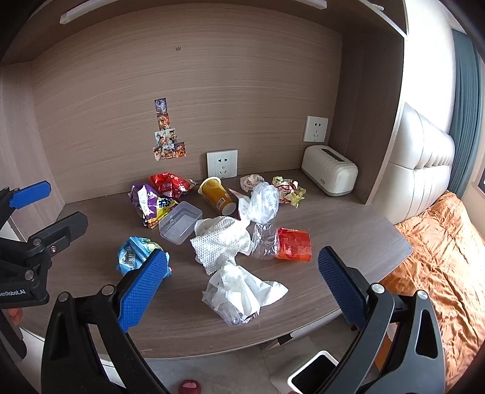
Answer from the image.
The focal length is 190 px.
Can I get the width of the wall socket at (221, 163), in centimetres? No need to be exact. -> 8cm.
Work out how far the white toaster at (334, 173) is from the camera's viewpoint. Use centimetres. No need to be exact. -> 45cm.
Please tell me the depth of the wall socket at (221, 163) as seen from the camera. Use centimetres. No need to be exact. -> 51cm.
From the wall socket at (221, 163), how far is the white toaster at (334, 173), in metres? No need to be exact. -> 0.31m.
